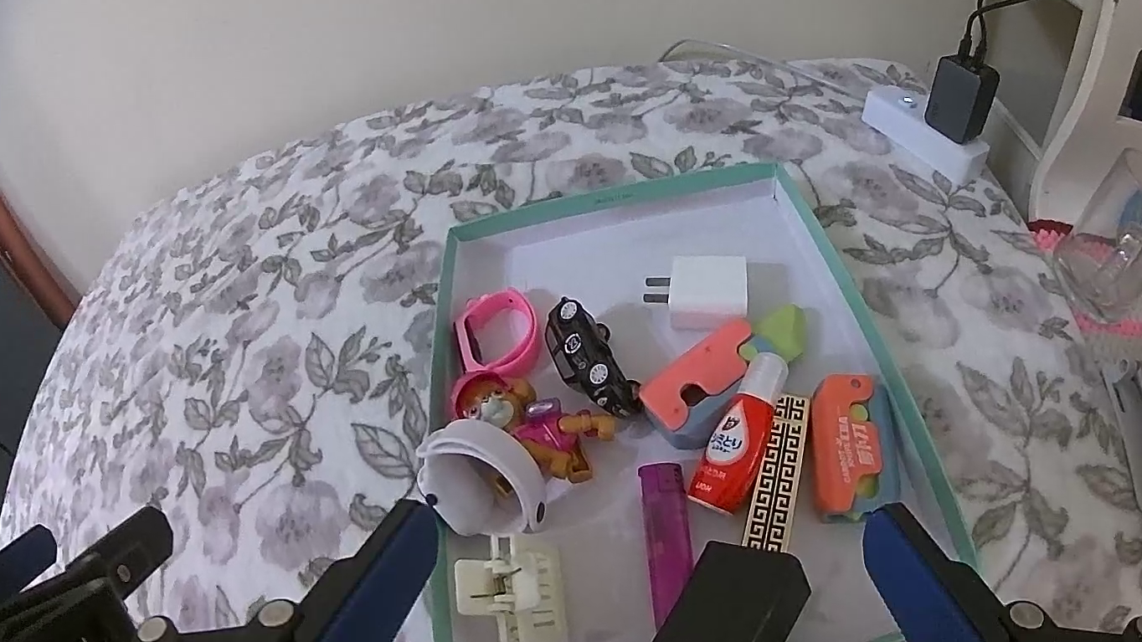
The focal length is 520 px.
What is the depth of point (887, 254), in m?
0.323
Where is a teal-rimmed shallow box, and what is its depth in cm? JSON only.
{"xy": [593, 249], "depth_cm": 34.7}
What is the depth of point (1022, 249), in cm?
31.6
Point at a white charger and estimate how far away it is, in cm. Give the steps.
Pixel: (709, 286)
Edge pixels: (695, 256), (695, 329)
Span in pixels = 329 - 256 = 73 px
True span ~ 4.2 cm
Depth = focal length * true span / span in pixels = 520 * 4.2 / 73 = 29.9 cm
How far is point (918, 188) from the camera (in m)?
0.360
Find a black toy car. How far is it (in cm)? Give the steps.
Pixel: (578, 342)
Edge pixels: (561, 377), (610, 350)
Span in pixels = sqrt((610 - 561)**2 + (377 - 350)**2) = 56 px
True span ~ 2.9 cm
Depth = focal length * true span / span in pixels = 520 * 2.9 / 56 = 26.9 cm
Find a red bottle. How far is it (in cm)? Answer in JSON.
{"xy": [722, 482], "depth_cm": 22.1}
